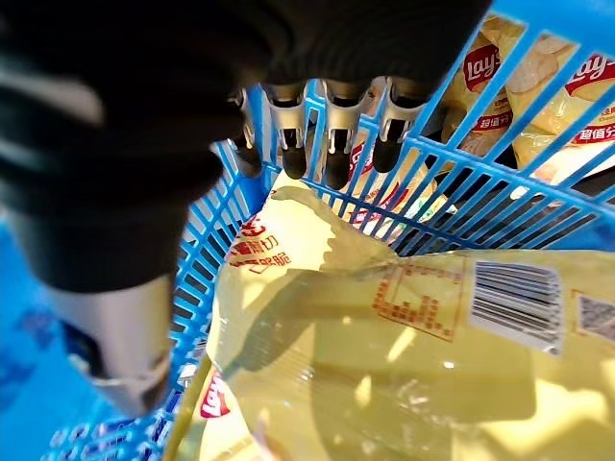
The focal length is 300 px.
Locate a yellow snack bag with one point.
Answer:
(384,355)

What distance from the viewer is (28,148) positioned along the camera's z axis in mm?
43

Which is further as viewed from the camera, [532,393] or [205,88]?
[532,393]

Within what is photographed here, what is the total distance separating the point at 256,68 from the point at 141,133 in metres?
0.023

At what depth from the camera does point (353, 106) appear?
0.425 ft

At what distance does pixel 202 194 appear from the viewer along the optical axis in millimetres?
60

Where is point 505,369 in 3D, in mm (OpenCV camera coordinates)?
(69, 40, 98)

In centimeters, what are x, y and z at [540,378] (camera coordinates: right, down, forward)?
(7.7, 4.2, 9.4)

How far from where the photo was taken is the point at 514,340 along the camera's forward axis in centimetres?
10.0

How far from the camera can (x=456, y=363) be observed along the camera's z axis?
0.100 m

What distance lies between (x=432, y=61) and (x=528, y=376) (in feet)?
0.318

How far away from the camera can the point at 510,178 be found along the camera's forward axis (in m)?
0.180

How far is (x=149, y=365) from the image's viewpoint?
0.072 metres

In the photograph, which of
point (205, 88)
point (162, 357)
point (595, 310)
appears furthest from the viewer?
point (595, 310)

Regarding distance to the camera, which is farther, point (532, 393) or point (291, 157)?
point (291, 157)

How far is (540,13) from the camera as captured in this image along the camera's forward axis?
9.8 cm

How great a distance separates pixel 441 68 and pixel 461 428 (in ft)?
0.335
